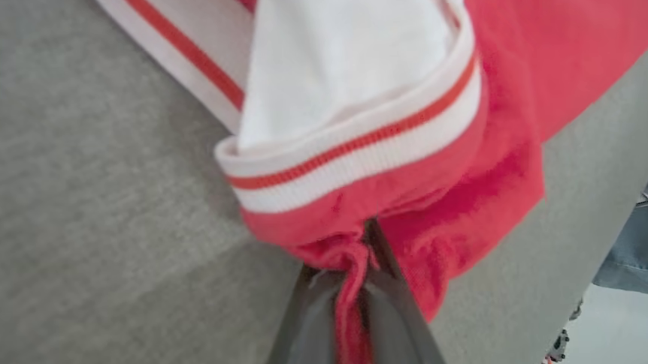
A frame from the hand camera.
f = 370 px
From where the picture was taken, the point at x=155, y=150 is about 8.8 cm away.
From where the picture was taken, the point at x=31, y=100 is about 7.8 cm away.
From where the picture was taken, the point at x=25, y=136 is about 7.7 cm away.
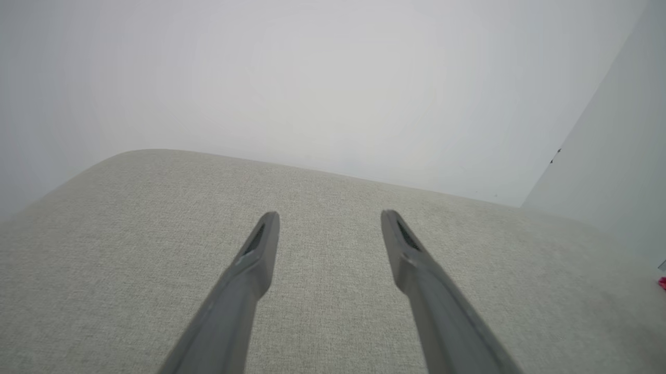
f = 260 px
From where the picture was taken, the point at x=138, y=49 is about 51.1 cm away.
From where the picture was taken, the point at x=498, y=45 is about 56.6 cm away.
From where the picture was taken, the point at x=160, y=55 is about 52.0 cm away.
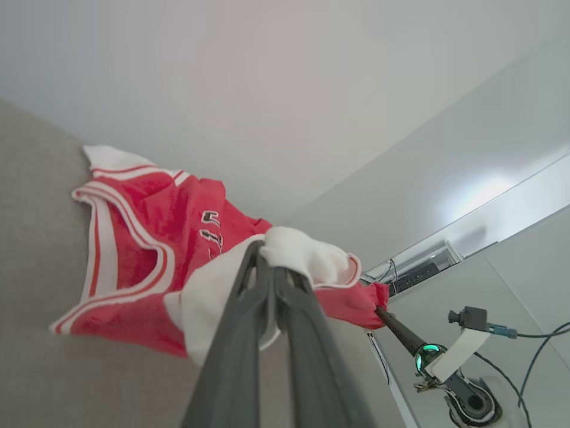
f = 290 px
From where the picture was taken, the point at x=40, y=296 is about 18.5 cm away.
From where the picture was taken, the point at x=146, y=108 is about 40.0 cm away.
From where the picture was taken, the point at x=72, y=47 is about 31.4 cm away.
